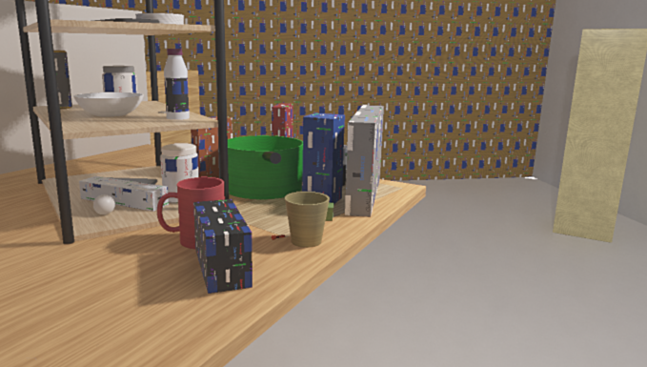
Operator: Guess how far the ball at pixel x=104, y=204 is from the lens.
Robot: 93.2 centimetres
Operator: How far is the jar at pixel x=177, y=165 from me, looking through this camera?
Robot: 100.3 centimetres
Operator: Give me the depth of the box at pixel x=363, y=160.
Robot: 98.5 centimetres
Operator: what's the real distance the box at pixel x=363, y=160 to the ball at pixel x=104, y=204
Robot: 52.2 centimetres
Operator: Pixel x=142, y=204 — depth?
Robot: 98.6 centimetres
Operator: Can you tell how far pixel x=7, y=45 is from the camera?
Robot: 123.1 centimetres
